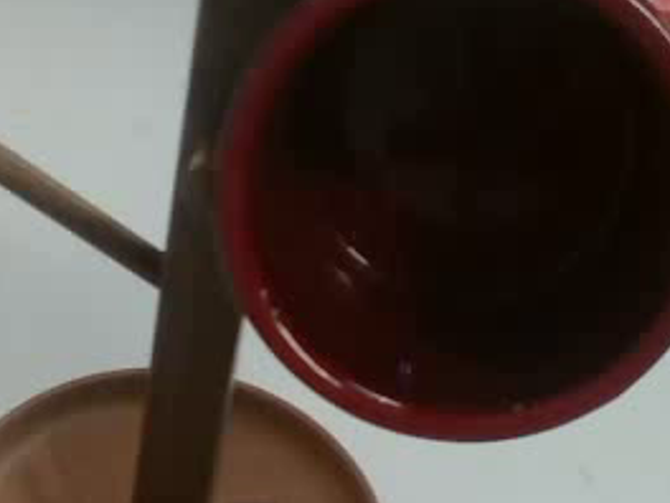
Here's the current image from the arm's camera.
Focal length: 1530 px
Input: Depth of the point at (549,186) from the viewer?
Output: Around 0.370 metres.
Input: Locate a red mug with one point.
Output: (470,184)
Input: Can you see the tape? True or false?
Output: False.
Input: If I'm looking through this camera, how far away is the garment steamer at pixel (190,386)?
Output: I don't see any garment steamer in this image.
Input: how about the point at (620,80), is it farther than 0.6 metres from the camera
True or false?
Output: False.
